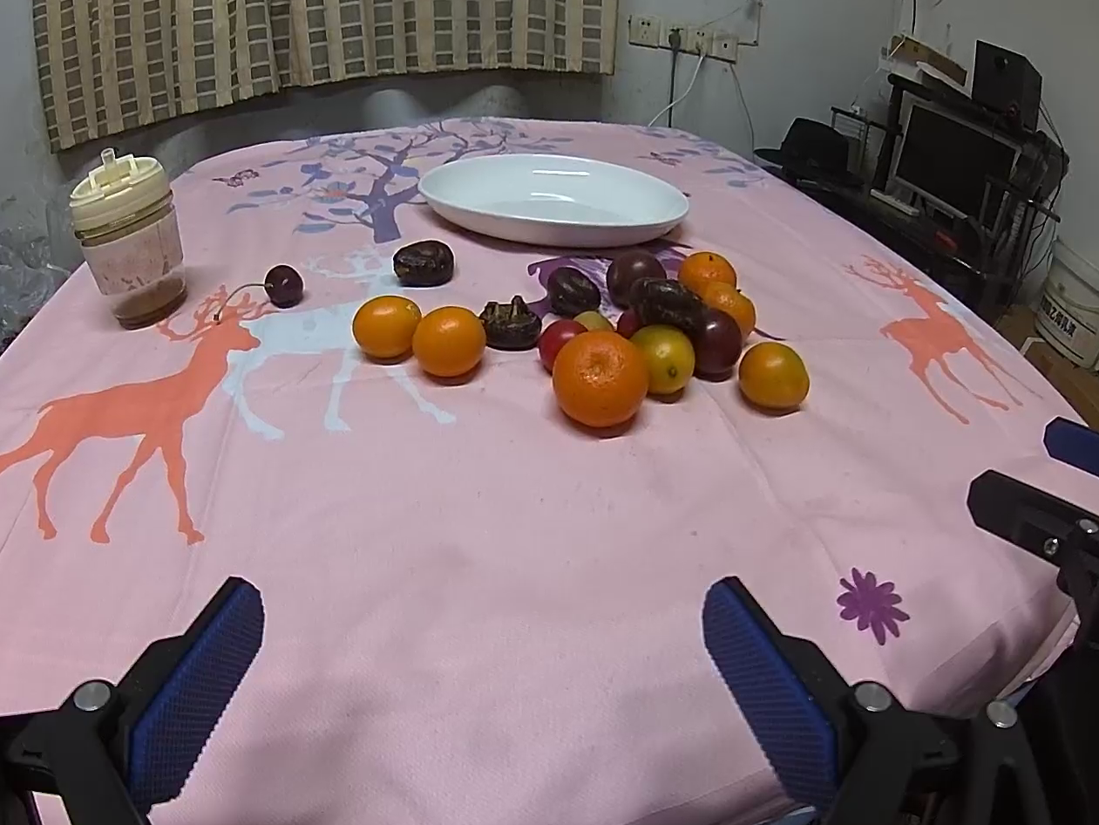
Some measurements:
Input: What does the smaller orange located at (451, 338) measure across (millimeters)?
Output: approx. 38 mm
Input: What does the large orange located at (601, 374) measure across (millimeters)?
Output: approx. 45 mm
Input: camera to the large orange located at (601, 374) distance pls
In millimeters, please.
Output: approx. 237 mm
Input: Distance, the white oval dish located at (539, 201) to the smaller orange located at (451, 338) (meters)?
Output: approx. 0.314 m
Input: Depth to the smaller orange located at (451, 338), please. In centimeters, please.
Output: approx. 27.3 cm
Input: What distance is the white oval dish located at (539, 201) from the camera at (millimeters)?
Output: approx. 512 mm
